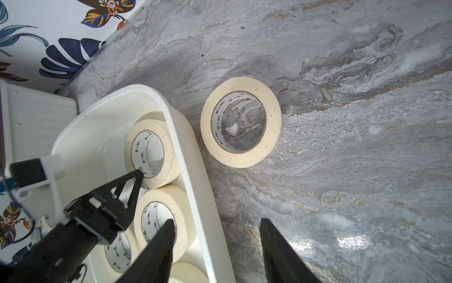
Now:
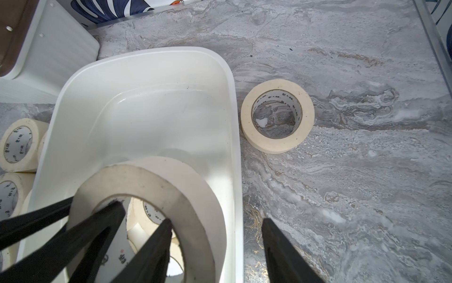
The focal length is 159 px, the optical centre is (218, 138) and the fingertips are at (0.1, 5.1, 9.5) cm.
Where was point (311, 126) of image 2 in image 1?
[279, 125]
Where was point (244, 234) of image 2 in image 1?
[243, 256]
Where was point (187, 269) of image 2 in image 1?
out of view
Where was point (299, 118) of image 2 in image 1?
[265, 117]
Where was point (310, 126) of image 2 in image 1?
[277, 126]
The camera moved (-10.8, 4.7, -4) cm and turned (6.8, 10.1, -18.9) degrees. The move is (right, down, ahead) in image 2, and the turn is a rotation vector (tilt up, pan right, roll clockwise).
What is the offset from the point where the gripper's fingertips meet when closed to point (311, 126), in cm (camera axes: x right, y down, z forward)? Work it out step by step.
Match in image 1: (279, 125)
Lens distortion: small
Without the rotation = (279, 125) rotated by (-6.8, -10.1, 18.9) degrees = (247, 159)
Disparity in x = 247 − 311 = -64 px
Pixels from centre = 247 − 218 = 29 px
Depth = (focal length × move right − pixels from centre × move ahead) / disparity = (159 × (-10.8) − 29 × (-4)) / (-64) = (-1717.2 − (-116)) / (-64) = -1601.2 / (-64) = 25.0 cm
Right of the camera = (x − centre x) × depth / focal length = (311 − 218) × 25.0 / 159 = 14.6 cm
Down from the camera = (y − centre y) × depth / focal length = (126 − 138) × 25.0 / 159 = -1.9 cm
Offset = (right, down, depth) − fingertips = (14.6, -1.9, 25.0) − (0.1, 5.1, 9.5) = (14.5, -7.0, 15.5) cm
If I closed now, would that point be between the fingertips? no
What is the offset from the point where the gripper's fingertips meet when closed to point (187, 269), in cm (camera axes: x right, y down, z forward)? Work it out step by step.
Match in image 1: out of view, so can't triangulate
Depth ≈ 9.2 cm
Right of the camera ≈ -1.8 cm
Down from the camera ≈ 7.1 cm
Offset = (right, down, depth) − fingertips = (-1.8, 7.1, 9.2) − (0.1, 5.1, 9.5) = (-1.9, 2.0, -0.3) cm
If I closed now, would that point be between the fingertips? maybe
